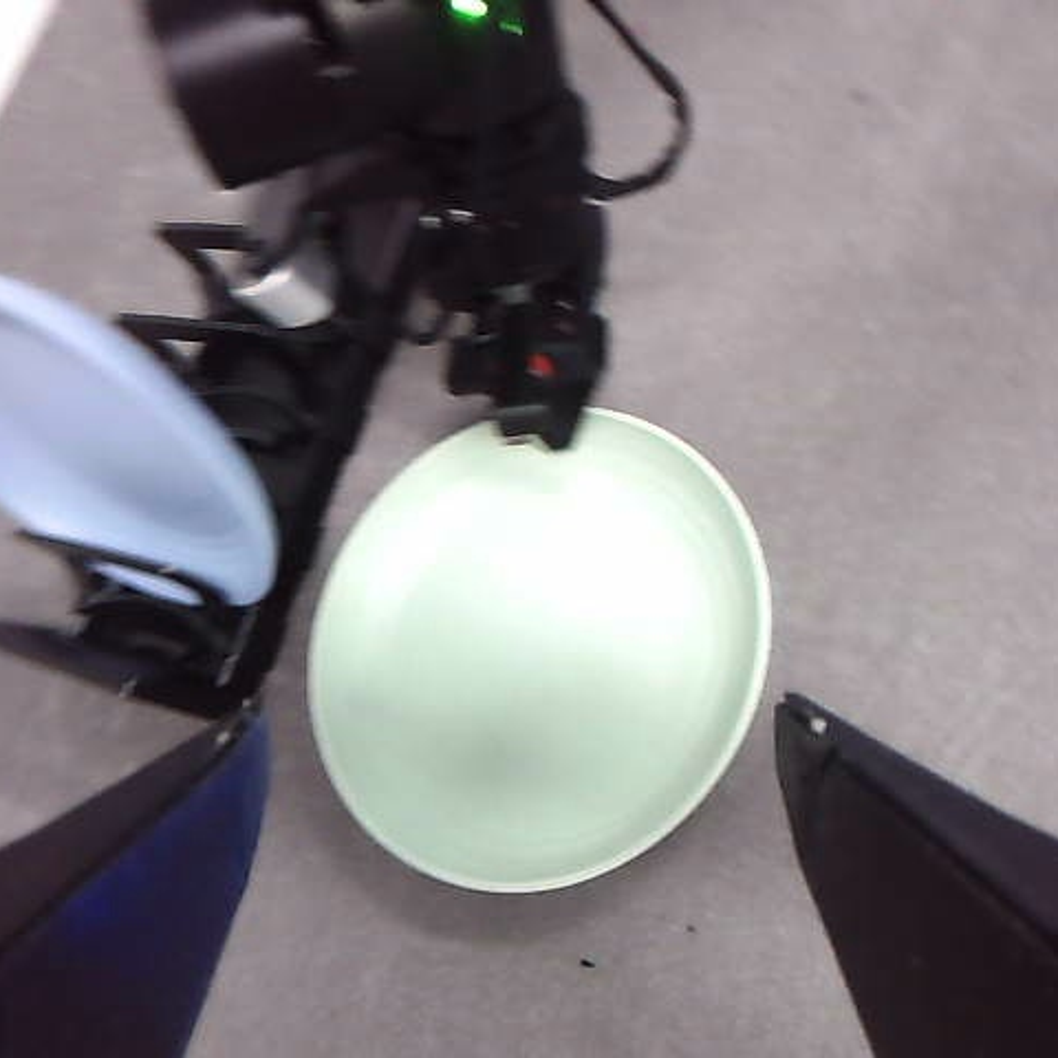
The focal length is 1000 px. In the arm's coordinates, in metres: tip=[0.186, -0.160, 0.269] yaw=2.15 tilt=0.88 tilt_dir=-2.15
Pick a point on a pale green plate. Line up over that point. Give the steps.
Pale green plate: at (543, 629)
Where the gripper would land: (858, 891)
Error right in the picture ~ -0.112 m
Error up in the picture ~ 0.108 m
Picture right, in the arm's axes = (cos(yaw), sin(yaw)) = (cos(2.15), sin(2.15)) = (-0.547, 0.837)
Picture up, in the arm's axes = (-sin(yaw), cos(yaw)) = (-0.837, -0.547)
Move = error right * picture right + error up * picture up = -0.112 * (-0.547, 0.837) + 0.108 * (-0.837, -0.547) = (-0.029, -0.153) m
Target = tip + move = (0.186, -0.160) + (-0.029, -0.153) = (0.157, -0.313) m
Length of the move = sqrt((-0.029)**2 + (-0.153)**2) = 0.156 m
Already lined up (within 0.02 m)? 0.156 >= 0.02, so no
